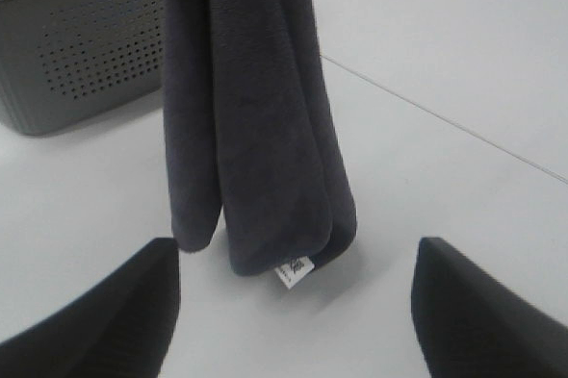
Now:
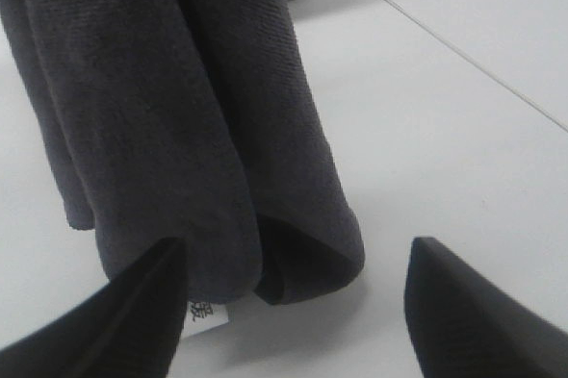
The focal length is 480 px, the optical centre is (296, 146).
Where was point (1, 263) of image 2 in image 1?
hidden
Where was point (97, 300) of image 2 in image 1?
on the gripper
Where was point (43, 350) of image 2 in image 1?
on the gripper
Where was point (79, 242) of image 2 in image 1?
hidden
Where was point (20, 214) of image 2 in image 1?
hidden
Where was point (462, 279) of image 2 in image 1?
on the gripper
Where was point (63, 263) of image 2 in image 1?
hidden
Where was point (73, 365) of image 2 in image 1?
on the gripper
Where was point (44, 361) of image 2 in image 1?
on the gripper
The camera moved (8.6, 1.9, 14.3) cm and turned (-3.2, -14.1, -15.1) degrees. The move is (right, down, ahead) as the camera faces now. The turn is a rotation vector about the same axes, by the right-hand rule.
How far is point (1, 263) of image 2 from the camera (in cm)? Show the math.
Same point in image 1: hidden, so can't triangulate
Estimated depth ≈ 25.3 cm
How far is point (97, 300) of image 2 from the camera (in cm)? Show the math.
Same point in image 1: it moves with the camera, so can't triangulate
Estimated depth ≈ 8.6 cm
